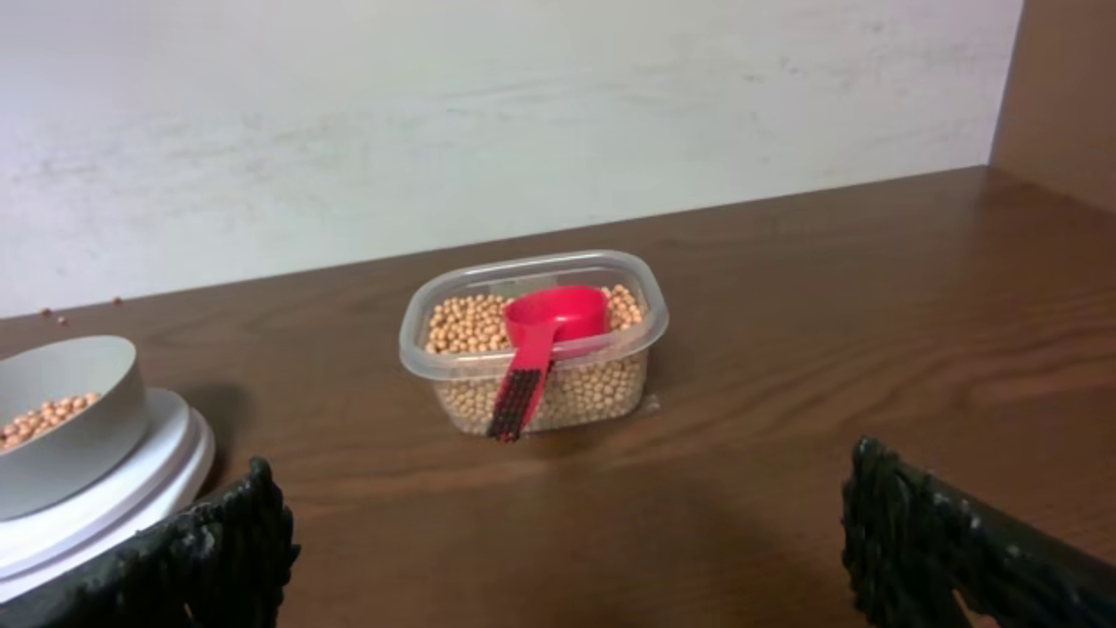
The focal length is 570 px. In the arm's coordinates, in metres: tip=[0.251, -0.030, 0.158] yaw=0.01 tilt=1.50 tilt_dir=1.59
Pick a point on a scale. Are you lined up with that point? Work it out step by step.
Scale: pixel (56, 538)
Going straight down, the gripper lands: below the image
Error right in the image ≈ -0.269 m
Error up in the image ≈ 0.124 m
Image right, in the arm's axes = (cos(yaw), sin(yaw)) = (cos(0.01), sin(0.01)) = (1.000, 0.010)
Image up, in the arm's axes = (-sin(yaw), cos(yaw)) = (-0.010, 1.000)
Move = error right * image right + error up * image up = -0.269 * (1.000, 0.010) + 0.124 * (-0.010, 1.000) = (-0.270, 0.121) m
New position = tip + move = (0.251, -0.030) + (-0.270, 0.121) = (-0.019, 0.091) m
Distance to move = sqrt((-0.270)^2 + 0.121^2) = 0.296 m
Lined up (within 0.02 m)? 0.296 >= 0.02, so no
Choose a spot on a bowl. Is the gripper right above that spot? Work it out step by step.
Bowl: pixel (47, 468)
Going straight down, the gripper lands: below the image
Error right in the image ≈ -0.268 m
Error up in the image ≈ 0.140 m
Image right, in the arm's axes = (cos(yaw), sin(yaw)) = (cos(0.01), sin(0.01)) = (1.000, 0.010)
Image up, in the arm's axes = (-sin(yaw), cos(yaw)) = (-0.010, 1.000)
Move = error right * image right + error up * image up = -0.268 * (1.000, 0.010) + 0.140 * (-0.010, 1.000) = (-0.269, 0.137) m
New position = tip + move = (0.251, -0.030) + (-0.269, 0.137) = (-0.018, 0.107) m
Distance to move = sqrt((-0.269)^2 + 0.137^2) = 0.302 m
Lined up (within 0.02 m)? 0.302 >= 0.02, so no
